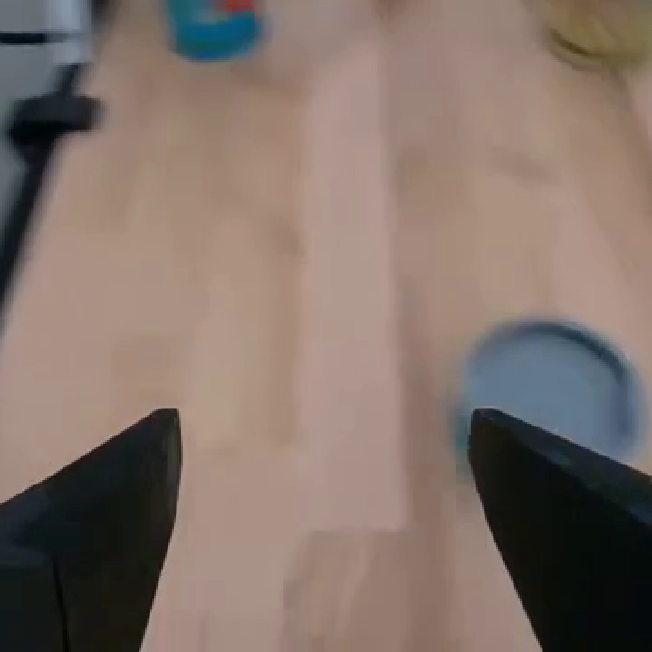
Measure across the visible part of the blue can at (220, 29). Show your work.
True size ~ 5.7 cm
Opposite edges: (172, 29), (261, 29)
Apparent size = 261 - 172 = 89 px
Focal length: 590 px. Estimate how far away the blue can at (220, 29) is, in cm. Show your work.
Distance from the camera = focal length * true size / apparent size = 590 * 5.7 / 89 = 37.8 cm
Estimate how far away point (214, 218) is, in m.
0.314
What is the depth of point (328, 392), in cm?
25.6
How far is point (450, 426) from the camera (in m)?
0.243
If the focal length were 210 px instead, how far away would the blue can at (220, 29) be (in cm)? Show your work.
Distance from the camera = focal length * true size / apparent size = 210 * 5.7 / 89 = 13.4 cm
